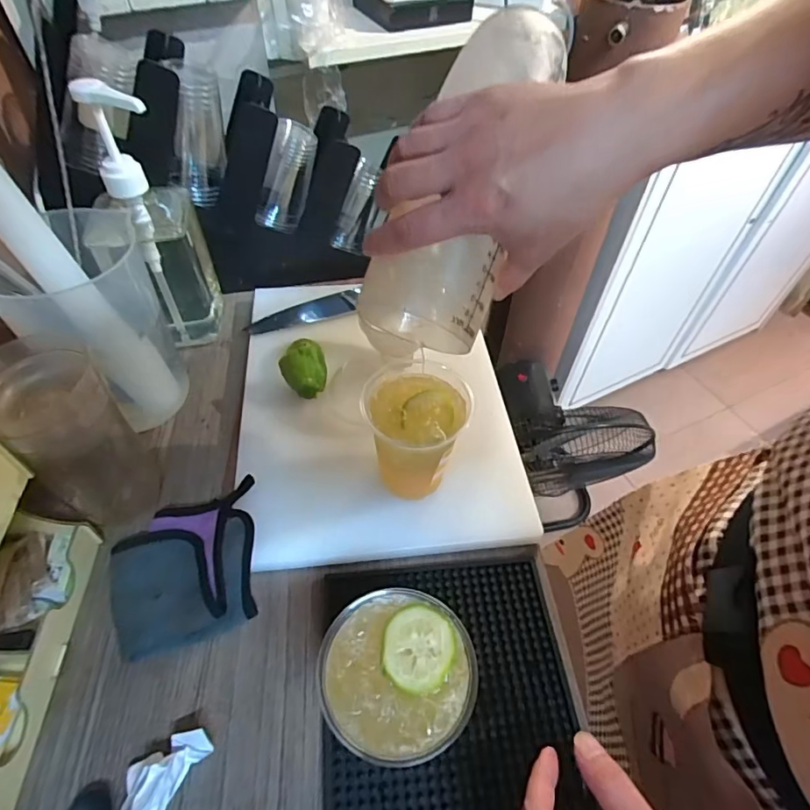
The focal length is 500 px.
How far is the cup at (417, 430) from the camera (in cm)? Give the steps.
Opposite edges: (417, 361), (417, 500)
Physical span ≈ 13.3 cm
Span in the image = 500 − 361 = 139 px
Distance from the camera = focal length × physical span ÷ span in the image = 500 × 13.3 ÷ 139 = 47.8 cm
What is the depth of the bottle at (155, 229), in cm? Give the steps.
Opposite edges: (81, 77), (208, 342)
Physical span ≈ 33.9 cm
Span in the image = √((208 − 81)² + (342 − 77)²) = 294 px
Distance from the camera = focal length × physical span ÷ span in the image = 500 × 33.9 ÷ 294 = 57.7 cm
